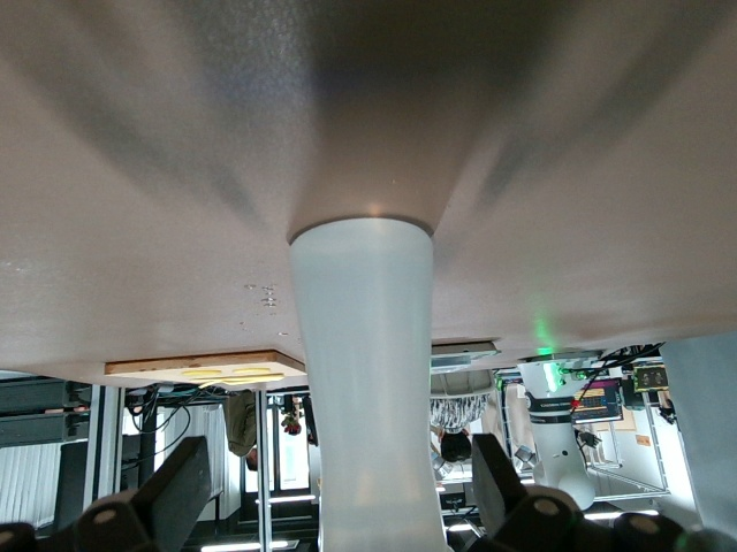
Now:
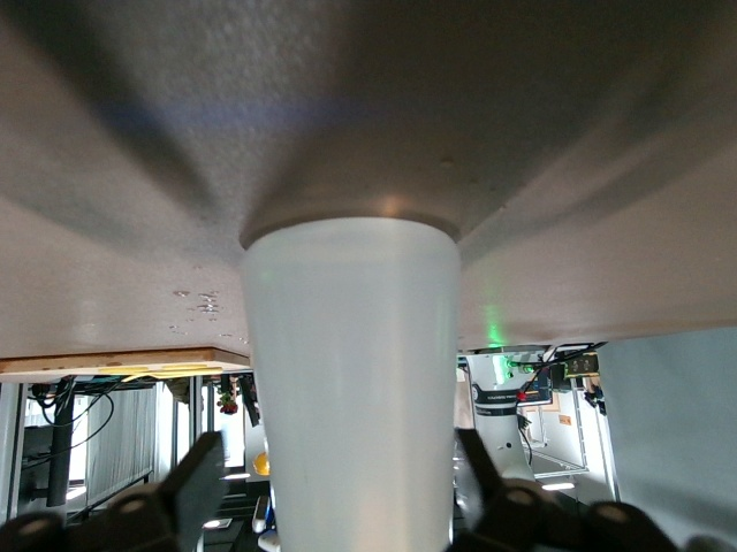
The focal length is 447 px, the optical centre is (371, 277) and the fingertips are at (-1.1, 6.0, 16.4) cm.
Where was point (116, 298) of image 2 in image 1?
[199, 293]
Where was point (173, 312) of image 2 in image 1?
[243, 306]
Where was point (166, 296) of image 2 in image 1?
[238, 289]
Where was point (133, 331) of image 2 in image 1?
[211, 329]
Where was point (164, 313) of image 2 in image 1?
[236, 308]
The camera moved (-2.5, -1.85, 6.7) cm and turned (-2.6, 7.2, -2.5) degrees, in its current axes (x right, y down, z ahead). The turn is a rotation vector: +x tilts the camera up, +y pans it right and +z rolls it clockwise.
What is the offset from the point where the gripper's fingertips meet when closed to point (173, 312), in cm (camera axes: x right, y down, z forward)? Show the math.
Same point in image 1: (243, 306)
Lens distortion: small
Corrected for the turn = (243, 306) rotated by (2.6, -7.2, 2.5) degrees = (179, 279)
Disparity in y = 279 - 312 = -33 px
Pixels from centre = 279 - 277 = 2 px
Depth = (focal length * move down - pixels from centre * move ahead) / disparity = (447 * (-1.85) - 2 * 6.7) / (-33) = (-826.95 - 13.4) / (-33) = -840.35 / (-33) = 25.5 cm
Right of the camera = (x - centre x) * depth / focal length = (173 - 371) * 25.5 / 447 = -11.3 cm
Down from the camera = (y - centre y) * depth / focal length = (312 - 277) * 25.5 / 447 = 2.0 cm
Offset = (right, down, depth) - fingertips = (-11.3, 2.0, 25.5) - (-1.1, 6.0, 16.4) = (-10.2, -4.0, 9.1) cm
If I closed now, would that point be between the fingertips? no
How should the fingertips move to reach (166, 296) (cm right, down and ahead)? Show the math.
Same point in image 1: (238, 289)
Lens distortion: small
Corrected for the turn = (238, 289) rotated by (2.6, -7.2, 2.5) degrees = (174, 261)
Disparity in y = 261 - 296 = -35 px
Pixels from centre = 261 - 277 = -16 px
Depth = (focal length * move down - pixels from centre * move ahead) / disparity = (447 * (-1.85) - (-16) * 6.7) / (-35) = (-826.95 - (-107.2)) / (-35) = -719.75 / (-35) = 20.6 cm
Right of the camera = (x - centre x) * depth / focal length = (166 - 371) * 20.6 / 447 = -9.4 cm
Down from the camera = (y - centre y) * depth / focal length = (296 - 277) * 20.6 / 447 = 0.9 cm
Offset = (right, down, depth) - fingertips = (-9.4, 0.9, 20.6) - (-1.1, 6.0, 16.4) = (-8.3, -5.1, 4.2) cm
If I closed now, would that point be between the fingertips? no
